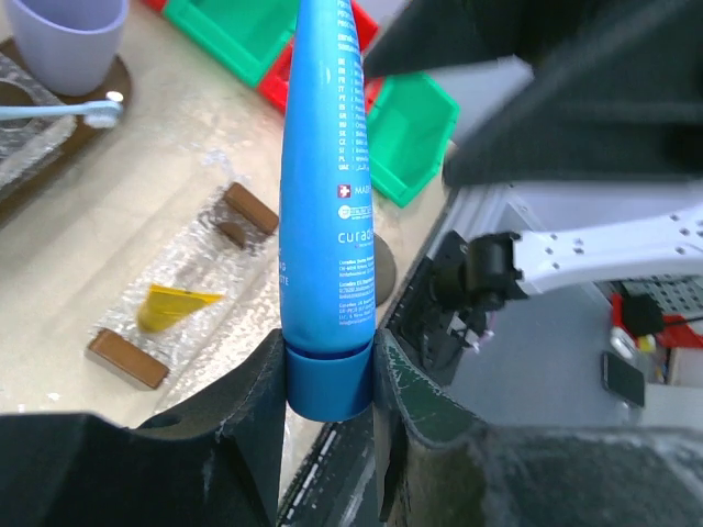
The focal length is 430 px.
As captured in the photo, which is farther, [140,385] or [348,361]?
[140,385]

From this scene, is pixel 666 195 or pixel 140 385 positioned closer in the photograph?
pixel 140 385

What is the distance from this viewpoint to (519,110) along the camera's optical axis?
0.112m

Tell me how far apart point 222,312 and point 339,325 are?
352 mm

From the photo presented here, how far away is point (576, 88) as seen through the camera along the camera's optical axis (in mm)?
109

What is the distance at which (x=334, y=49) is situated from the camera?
0.108 meters

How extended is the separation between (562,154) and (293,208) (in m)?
0.079

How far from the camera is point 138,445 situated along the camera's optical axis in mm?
42

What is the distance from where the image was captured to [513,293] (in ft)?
1.622

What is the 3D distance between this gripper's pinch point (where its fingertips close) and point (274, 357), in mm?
38

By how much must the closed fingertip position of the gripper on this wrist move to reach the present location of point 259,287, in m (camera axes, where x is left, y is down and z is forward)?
(0.100, -0.003, 0.326)

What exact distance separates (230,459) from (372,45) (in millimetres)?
176

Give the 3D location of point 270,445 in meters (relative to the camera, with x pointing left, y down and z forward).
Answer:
(0.019, 0.039, 0.093)

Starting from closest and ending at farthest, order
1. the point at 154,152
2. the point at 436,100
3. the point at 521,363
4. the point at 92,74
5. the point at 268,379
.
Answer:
1. the point at 268,379
2. the point at 92,74
3. the point at 154,152
4. the point at 436,100
5. the point at 521,363

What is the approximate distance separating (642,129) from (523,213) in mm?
701

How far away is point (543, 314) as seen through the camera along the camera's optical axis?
0.739 metres

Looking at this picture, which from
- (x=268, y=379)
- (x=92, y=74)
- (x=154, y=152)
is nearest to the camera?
(x=268, y=379)

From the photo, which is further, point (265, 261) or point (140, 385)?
point (265, 261)

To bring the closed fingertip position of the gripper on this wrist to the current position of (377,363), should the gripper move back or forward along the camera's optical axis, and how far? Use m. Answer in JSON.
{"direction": "back", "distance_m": 0.033}

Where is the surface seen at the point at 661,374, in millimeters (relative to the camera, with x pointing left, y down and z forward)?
(-1471, 520, 2038)

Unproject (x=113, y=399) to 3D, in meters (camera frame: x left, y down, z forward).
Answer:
(0.215, 0.116, 0.373)

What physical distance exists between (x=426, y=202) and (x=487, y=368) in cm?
26.6

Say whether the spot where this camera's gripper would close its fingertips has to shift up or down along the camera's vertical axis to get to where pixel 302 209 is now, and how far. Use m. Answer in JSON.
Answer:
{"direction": "up", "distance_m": 0.040}

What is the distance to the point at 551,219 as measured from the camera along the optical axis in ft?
2.607

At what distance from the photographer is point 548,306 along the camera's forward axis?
754 mm

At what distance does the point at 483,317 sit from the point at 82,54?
1.871ft

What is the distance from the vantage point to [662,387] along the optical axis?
6.299ft
